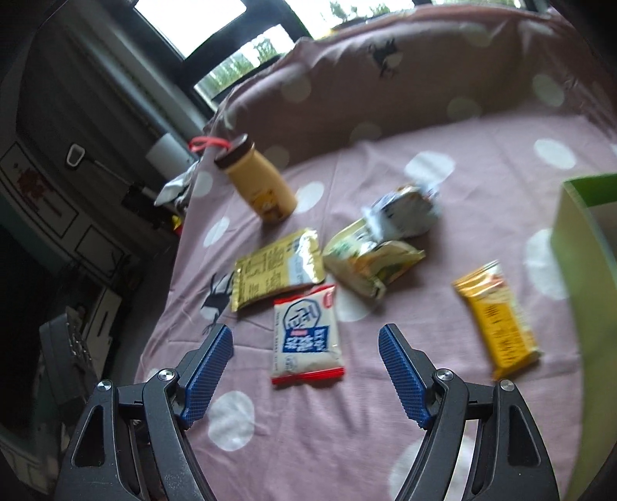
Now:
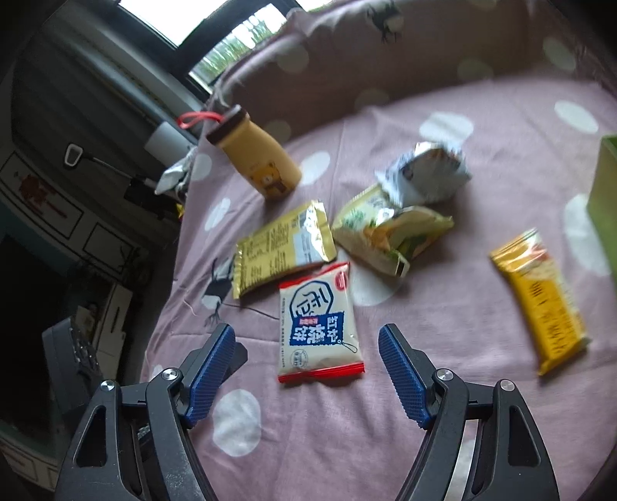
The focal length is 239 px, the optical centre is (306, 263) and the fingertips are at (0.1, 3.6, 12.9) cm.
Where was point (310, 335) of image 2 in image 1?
[300, 344]
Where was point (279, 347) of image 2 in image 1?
[273, 353]
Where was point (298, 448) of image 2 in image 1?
[287, 441]
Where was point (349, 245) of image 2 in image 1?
[336, 270]
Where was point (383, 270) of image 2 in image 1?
[363, 292]
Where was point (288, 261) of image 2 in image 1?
[283, 281]
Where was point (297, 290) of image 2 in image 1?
[289, 306]
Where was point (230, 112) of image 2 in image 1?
[237, 141]
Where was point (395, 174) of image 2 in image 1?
[378, 212]
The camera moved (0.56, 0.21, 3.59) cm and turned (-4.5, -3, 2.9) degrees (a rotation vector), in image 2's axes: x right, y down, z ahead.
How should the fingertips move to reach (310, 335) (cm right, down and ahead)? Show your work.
In image 1: (300, 344)
Lens distortion: too large to triangulate
Estimated depth: about 17.3 cm
Right of the camera: about 0.3 cm
Down from the camera: about 5.4 cm
From the fingertips = (right, down, depth) - fingertips = (0.3, 5.4, 17.3) - (0.1, 3.6, 12.9) = (0.2, 1.8, 4.4) cm
Between the fingers? no
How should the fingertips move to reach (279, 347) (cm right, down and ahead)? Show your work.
In image 1: (273, 353)
Lens distortion: too large to triangulate
Estimated depth: about 18.3 cm
Right of the camera: about -2.2 cm
Down from the camera: about 6.7 cm
From the fingertips = (right, down, depth) - fingertips = (-2.2, 6.7, 18.3) - (0.1, 3.6, 12.9) = (-2.3, 3.1, 5.4) cm
Between the fingers? no
